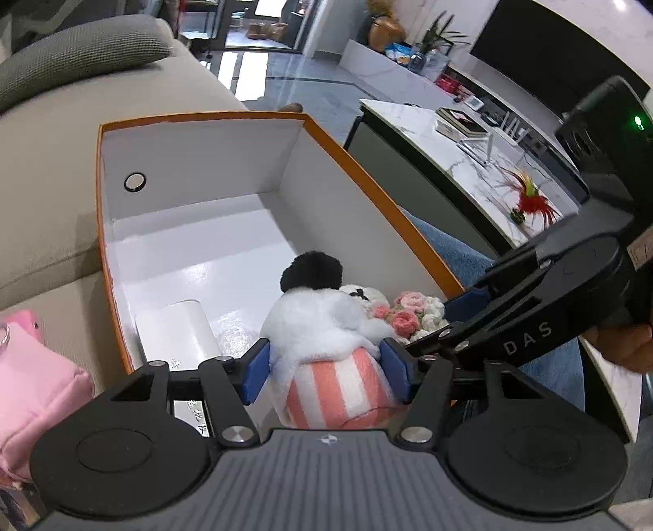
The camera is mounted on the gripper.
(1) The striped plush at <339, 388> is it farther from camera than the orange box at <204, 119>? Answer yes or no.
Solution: No
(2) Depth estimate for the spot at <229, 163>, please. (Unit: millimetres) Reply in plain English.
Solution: The distance from the camera to the spot at <229, 163> is 266 mm.
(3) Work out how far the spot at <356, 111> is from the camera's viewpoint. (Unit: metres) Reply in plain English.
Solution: The spot at <356, 111> lies at roughly 1.605 m from the camera.
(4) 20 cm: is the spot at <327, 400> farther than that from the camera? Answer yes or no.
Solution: No
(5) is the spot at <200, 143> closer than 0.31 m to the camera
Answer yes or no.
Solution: Yes
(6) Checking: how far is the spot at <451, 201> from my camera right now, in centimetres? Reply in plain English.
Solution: The spot at <451, 201> has a depth from the camera of 60.2 cm.
